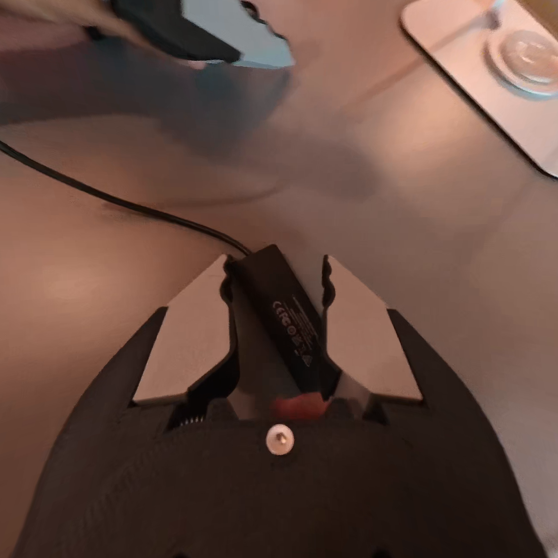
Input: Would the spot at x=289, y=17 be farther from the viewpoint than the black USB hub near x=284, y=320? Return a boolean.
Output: true
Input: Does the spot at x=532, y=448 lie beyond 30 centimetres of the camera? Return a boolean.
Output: false
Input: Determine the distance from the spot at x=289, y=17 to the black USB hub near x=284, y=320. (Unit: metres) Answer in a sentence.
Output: A straight line from the spot at x=289, y=17 to the black USB hub near x=284, y=320 would be 0.27 metres long.
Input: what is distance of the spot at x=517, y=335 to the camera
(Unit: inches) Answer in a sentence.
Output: The estimated depth of the spot at x=517, y=335 from the camera is 6 inches.
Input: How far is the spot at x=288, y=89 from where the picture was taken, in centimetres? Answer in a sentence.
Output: The spot at x=288, y=89 has a depth from the camera of 19 centimetres.
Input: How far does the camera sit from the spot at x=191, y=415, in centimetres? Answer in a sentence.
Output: The camera sees the spot at x=191, y=415 at a depth of 6 centimetres.
